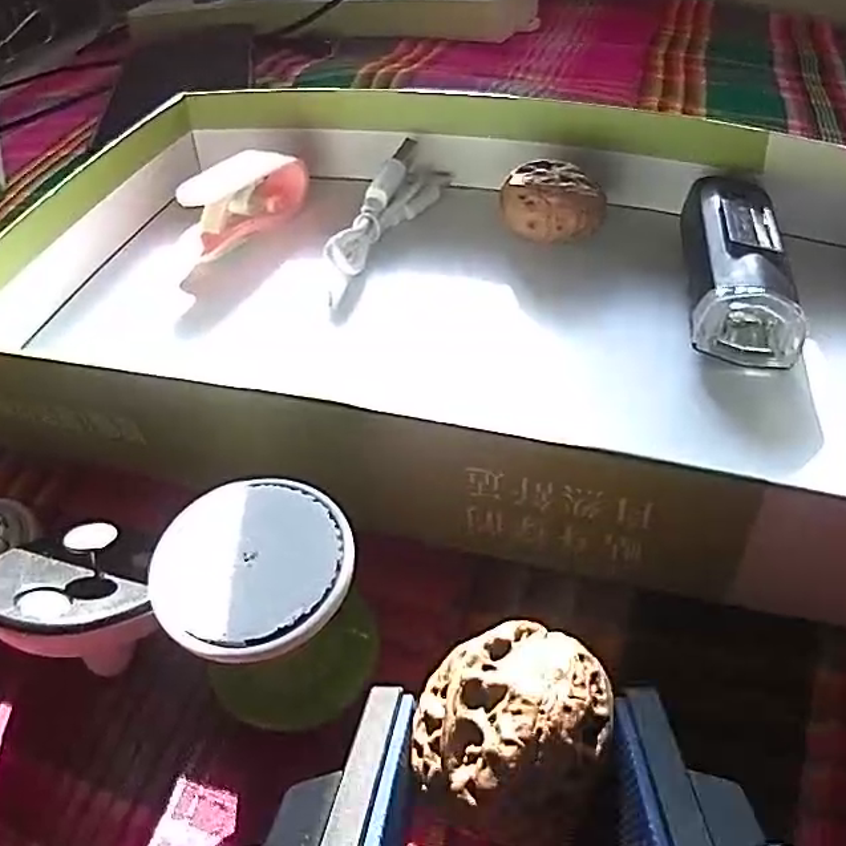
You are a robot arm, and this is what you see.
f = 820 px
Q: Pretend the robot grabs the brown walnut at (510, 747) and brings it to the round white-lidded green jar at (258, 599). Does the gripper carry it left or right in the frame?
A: left
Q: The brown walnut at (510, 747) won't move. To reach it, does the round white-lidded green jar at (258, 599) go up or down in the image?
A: down
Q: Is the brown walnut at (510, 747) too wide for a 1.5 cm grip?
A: yes
